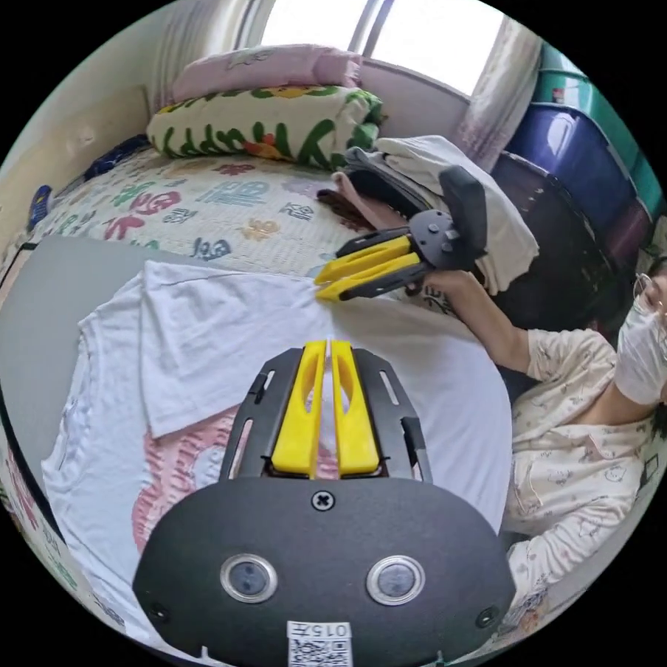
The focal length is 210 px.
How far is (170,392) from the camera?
9.42 inches

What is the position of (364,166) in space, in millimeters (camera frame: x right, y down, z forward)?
(98, -507, 506)

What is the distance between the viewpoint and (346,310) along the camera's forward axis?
0.38 m

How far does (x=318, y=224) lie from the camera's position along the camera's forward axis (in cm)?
53.2

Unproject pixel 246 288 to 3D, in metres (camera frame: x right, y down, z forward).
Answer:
(-0.157, -0.081, 0.348)

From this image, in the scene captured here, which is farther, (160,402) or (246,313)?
(246,313)

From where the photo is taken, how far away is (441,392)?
345 millimetres

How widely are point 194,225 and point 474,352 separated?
78.0 cm

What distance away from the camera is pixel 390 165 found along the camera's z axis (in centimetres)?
44.0

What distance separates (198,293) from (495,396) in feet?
2.15

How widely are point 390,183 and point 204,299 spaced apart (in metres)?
0.56

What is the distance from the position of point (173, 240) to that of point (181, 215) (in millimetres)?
135

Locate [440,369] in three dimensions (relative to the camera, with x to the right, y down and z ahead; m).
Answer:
(0.207, 0.069, 0.368)

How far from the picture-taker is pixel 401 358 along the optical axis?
0.36 metres

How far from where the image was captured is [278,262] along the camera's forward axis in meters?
0.43

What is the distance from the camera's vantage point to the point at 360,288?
30.6 cm

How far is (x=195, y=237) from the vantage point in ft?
1.37

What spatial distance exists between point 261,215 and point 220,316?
36.2cm

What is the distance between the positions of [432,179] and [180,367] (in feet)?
2.24

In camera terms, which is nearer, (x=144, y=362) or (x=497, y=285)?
(x=144, y=362)

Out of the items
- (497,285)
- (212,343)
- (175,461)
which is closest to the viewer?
(175,461)

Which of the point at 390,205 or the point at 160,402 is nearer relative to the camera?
the point at 160,402

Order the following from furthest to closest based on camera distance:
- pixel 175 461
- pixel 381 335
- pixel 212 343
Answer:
pixel 381 335
pixel 212 343
pixel 175 461
